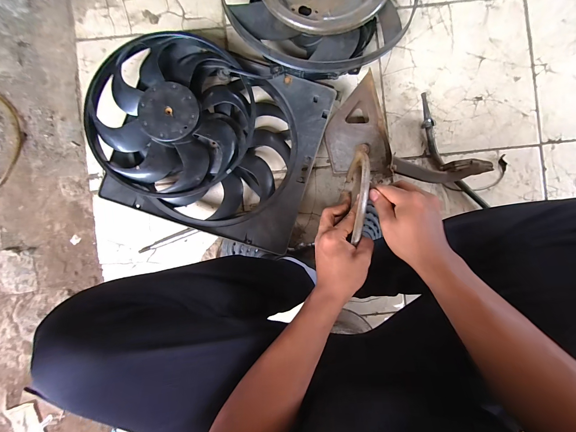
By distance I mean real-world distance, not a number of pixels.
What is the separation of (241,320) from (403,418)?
0.763 ft

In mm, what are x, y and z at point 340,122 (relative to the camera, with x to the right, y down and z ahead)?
(125, -222, 597)

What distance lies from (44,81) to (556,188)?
1.30 m

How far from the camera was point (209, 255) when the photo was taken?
64.0cm

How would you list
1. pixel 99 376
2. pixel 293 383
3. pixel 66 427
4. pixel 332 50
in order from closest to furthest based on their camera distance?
pixel 99 376, pixel 293 383, pixel 332 50, pixel 66 427

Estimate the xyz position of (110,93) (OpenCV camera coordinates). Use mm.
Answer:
(-395, -273, 556)

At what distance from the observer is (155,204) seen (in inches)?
23.00

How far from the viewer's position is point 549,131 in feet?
2.14

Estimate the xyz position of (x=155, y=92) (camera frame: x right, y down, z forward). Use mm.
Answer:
(-284, -266, 538)

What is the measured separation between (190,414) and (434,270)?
0.34 m

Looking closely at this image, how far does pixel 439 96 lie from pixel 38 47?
992 millimetres

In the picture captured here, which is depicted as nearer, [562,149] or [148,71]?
[148,71]

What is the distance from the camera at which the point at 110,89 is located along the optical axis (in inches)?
21.83

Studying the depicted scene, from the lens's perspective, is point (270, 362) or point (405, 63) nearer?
point (270, 362)

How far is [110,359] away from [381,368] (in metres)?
0.34

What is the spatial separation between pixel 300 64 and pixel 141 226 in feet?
1.82

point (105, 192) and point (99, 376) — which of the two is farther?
point (105, 192)

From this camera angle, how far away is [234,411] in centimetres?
28.9

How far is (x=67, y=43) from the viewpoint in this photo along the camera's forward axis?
62.0cm

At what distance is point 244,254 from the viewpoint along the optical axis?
0.61 m

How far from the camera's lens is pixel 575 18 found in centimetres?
64.1

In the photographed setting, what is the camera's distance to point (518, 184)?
66.1 cm

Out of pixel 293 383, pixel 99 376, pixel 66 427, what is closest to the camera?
pixel 99 376
